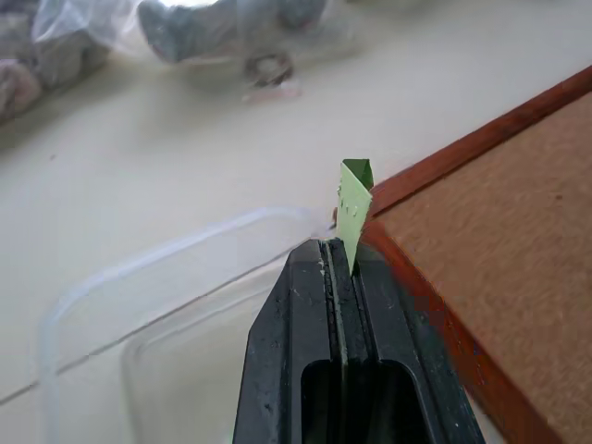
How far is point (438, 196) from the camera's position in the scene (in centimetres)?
25.0

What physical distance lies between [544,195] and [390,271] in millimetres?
229

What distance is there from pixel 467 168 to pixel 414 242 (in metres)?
0.08

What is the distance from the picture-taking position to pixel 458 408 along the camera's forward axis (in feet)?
0.18

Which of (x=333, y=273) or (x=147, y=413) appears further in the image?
(x=147, y=413)

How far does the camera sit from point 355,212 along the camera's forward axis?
0.07m

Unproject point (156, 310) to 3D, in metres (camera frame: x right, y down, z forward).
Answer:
(-0.077, 0.048, 0.200)

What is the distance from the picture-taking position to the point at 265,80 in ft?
1.02

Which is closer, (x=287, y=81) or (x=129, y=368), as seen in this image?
(x=129, y=368)

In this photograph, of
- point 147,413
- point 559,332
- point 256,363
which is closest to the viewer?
point 256,363

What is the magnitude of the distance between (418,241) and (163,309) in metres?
0.16

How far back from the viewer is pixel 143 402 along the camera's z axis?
0.17 m

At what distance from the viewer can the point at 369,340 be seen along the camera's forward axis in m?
0.06

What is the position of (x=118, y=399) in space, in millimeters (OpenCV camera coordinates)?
(-87, 86, 177)

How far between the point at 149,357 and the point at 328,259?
14.8cm

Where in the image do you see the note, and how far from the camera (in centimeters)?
(351, 208), 7.7 centimeters

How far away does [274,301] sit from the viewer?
0.233ft

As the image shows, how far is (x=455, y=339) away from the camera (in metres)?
0.20
